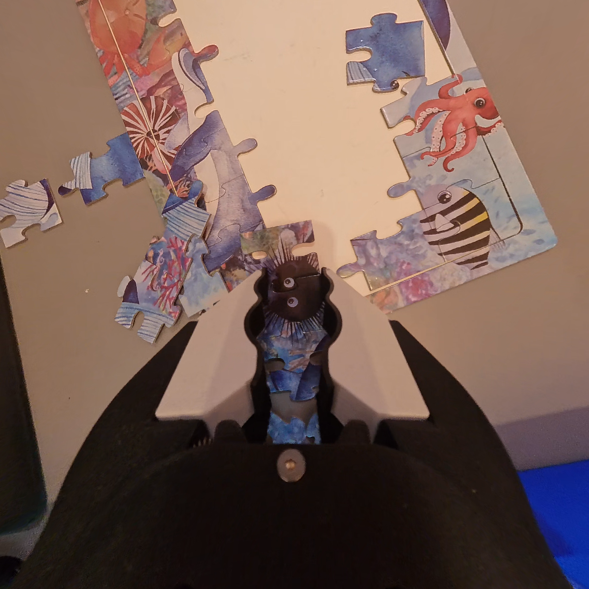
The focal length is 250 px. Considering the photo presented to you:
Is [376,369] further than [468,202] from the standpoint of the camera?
No

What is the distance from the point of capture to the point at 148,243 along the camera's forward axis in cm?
16.9

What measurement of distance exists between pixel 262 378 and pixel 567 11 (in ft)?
0.865

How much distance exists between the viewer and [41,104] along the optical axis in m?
0.176

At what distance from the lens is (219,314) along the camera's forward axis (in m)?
0.095

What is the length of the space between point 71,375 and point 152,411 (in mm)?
166

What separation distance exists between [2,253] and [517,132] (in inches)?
13.83

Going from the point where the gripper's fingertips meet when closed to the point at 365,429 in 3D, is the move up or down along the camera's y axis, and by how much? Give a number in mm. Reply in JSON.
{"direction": "down", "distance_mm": 47}

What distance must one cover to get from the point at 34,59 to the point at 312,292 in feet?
0.852

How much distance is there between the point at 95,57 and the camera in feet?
0.567

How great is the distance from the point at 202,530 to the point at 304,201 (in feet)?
0.509

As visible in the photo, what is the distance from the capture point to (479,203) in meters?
0.149

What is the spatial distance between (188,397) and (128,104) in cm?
20.8

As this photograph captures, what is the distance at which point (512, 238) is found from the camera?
0.147m

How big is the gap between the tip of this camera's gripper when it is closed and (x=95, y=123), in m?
0.176

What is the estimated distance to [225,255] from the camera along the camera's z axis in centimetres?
16.3

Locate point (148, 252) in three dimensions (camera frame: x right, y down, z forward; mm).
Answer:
(-100, -29, 168)

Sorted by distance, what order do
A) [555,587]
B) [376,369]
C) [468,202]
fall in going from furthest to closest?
1. [468,202]
2. [376,369]
3. [555,587]

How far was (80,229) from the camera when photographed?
0.569 feet

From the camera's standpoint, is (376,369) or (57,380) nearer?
(376,369)

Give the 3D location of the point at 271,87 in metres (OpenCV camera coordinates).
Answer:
(-0.015, -0.135, 0.161)

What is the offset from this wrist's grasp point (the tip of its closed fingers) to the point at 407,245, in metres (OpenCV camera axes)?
(0.069, -0.015, 0.000)

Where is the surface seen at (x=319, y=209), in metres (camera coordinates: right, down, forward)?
(0.016, -0.055, 0.158)

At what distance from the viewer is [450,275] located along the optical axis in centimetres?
15.0

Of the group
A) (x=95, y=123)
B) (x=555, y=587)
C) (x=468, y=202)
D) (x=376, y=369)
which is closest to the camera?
(x=555, y=587)

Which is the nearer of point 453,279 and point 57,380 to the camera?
point 453,279

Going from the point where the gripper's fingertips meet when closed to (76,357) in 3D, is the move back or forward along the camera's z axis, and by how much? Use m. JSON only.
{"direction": "forward", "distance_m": 0.020}
